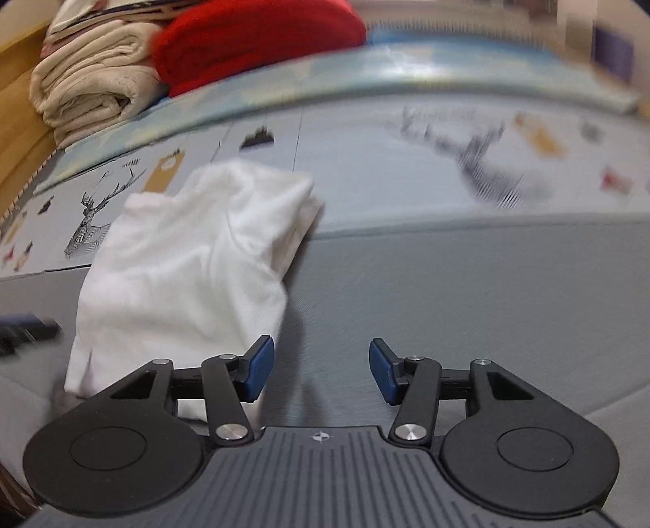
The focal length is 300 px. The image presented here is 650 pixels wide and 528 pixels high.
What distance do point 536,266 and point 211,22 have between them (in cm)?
83.6

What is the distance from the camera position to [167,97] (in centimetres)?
73.8

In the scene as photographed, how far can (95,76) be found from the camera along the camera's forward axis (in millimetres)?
584

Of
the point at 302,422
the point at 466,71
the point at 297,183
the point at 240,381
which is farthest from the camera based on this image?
the point at 466,71

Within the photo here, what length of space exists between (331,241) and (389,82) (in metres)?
0.403

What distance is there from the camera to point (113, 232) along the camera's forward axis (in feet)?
1.029

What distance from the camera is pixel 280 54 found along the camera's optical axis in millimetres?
649

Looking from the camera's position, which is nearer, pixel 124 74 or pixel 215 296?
pixel 215 296

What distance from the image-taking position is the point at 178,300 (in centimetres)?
23.9

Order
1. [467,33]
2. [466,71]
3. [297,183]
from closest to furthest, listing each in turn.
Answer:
[297,183]
[466,71]
[467,33]

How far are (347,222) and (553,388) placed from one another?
25.6 centimetres

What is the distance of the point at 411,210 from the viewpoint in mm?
315

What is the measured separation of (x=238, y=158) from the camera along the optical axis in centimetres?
43.7

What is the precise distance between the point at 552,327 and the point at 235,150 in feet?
1.594

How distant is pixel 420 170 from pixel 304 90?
1.093ft

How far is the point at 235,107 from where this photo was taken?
1.762ft

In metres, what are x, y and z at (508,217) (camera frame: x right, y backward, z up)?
(0.206, -0.287, 0.062)

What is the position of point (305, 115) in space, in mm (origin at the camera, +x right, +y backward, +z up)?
(-27, -486, 276)

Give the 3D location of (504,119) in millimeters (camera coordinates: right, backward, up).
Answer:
(317, -407, 266)

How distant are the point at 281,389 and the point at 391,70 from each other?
651 mm

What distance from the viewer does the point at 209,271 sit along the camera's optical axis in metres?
0.238

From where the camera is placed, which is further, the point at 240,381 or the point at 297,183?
the point at 297,183

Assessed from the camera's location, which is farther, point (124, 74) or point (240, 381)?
point (124, 74)
